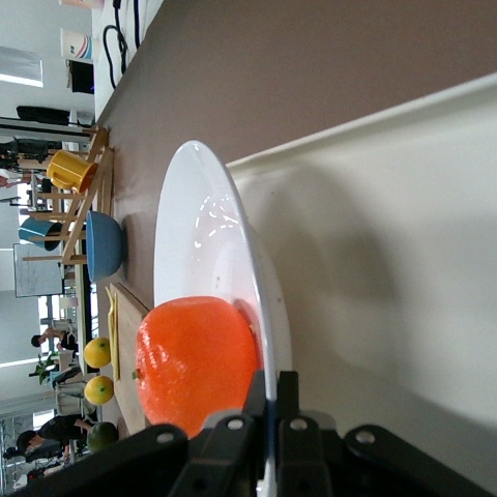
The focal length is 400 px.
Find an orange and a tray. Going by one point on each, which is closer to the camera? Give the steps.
Orange: at (197, 359), depth ≈ 19.1 cm
Tray: at (445, 233), depth ≈ 14.3 cm
Compare the depths: 14.3 < 19.1
Closer to the camera: tray
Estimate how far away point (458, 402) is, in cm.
14.0
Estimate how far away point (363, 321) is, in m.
0.183
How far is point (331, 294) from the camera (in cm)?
20.2
